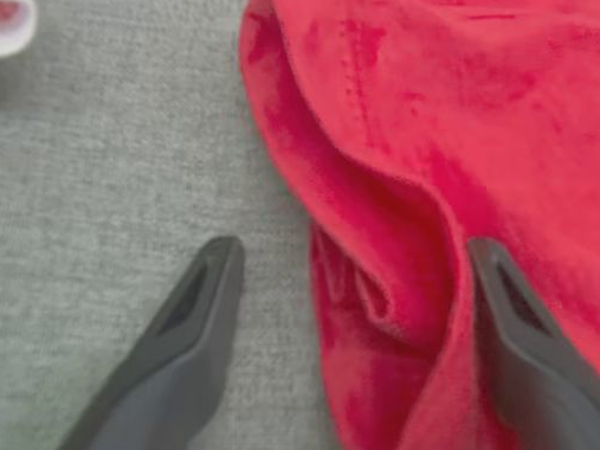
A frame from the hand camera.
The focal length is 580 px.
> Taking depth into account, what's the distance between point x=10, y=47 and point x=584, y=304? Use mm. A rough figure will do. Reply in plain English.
Looks like 102 millimeters.
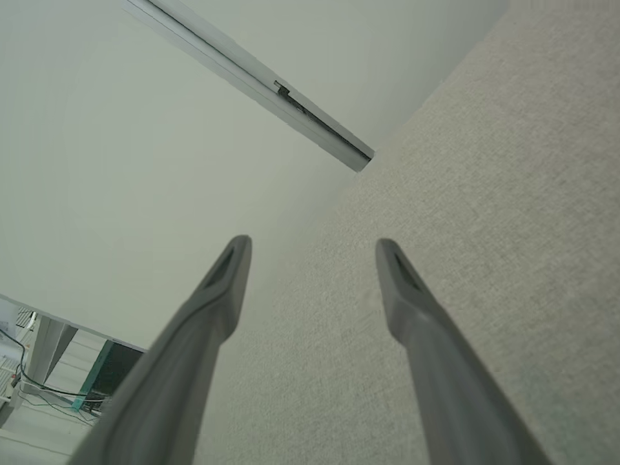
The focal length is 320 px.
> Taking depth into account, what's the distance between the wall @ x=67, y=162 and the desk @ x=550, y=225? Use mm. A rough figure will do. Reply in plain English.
Looks like 905 millimeters.
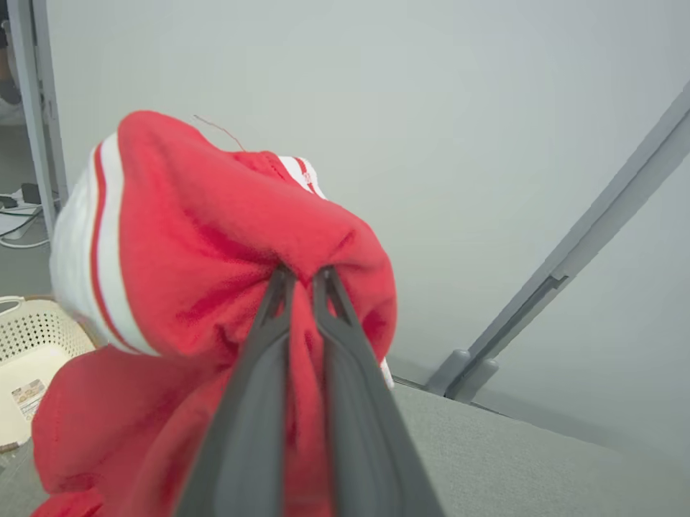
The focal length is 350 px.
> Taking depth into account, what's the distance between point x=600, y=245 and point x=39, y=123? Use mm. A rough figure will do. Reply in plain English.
Looks like 1164 millimeters.
